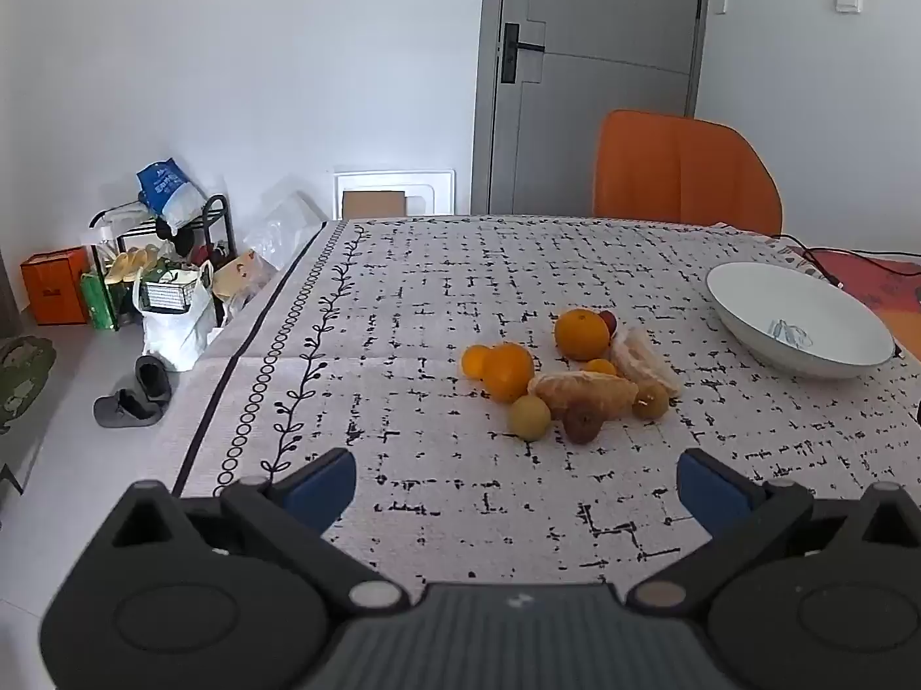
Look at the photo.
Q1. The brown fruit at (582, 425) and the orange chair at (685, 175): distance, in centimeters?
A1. roughly 84.5 cm

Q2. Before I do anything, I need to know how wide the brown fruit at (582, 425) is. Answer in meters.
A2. 0.025 m, roughly.

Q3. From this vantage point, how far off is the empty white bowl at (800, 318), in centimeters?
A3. The depth is 45.8 cm.

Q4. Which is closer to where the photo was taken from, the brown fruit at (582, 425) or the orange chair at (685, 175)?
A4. The brown fruit is closer.

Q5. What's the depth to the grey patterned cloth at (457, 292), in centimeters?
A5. 44.9 cm.

